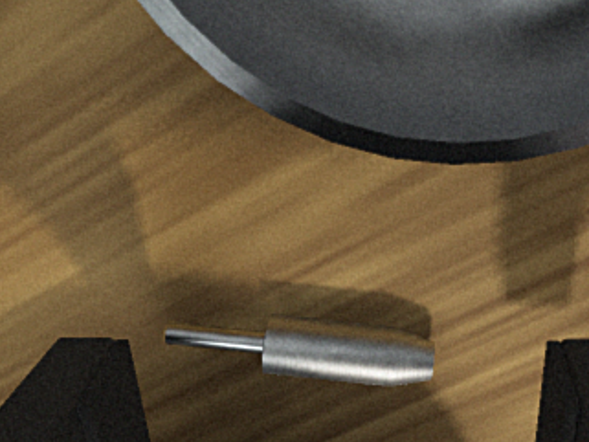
Find which of the surface at <279, 92> and the plug at pixel <320, 349> lies farther from the camera.
The plug at pixel <320, 349>.
Relative to the camera, is the surface at <189, 397> nearer than the surface at <331, 329>?
No.
How much is the distance from the surface at <477, 327> to the plug at pixel <320, 349> in inches?
1 inch.
Checking: how far is the surface at <567, 160> from my camera right now in inches?
4 inches.
What distance separates the surface at <389, 345> from the camera in inches?
5 inches.
Estimate how far from the lens the surface at <382, 186> is. (Unit: inches)
5 inches.
Range to the surface at <477, 327> in inches?
5 inches.
